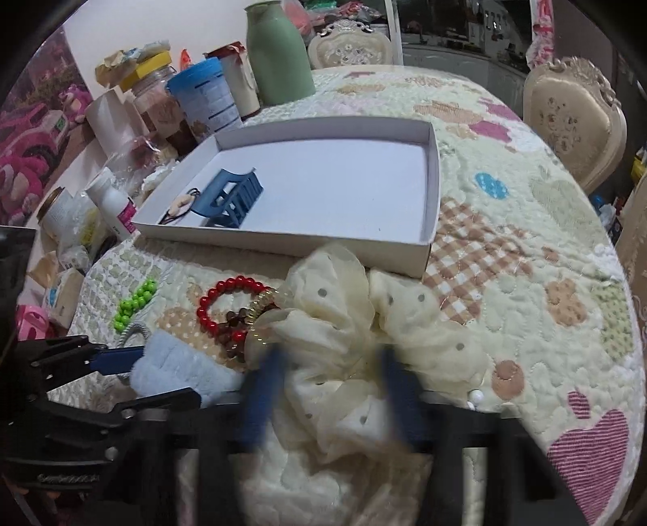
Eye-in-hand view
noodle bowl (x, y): not in view
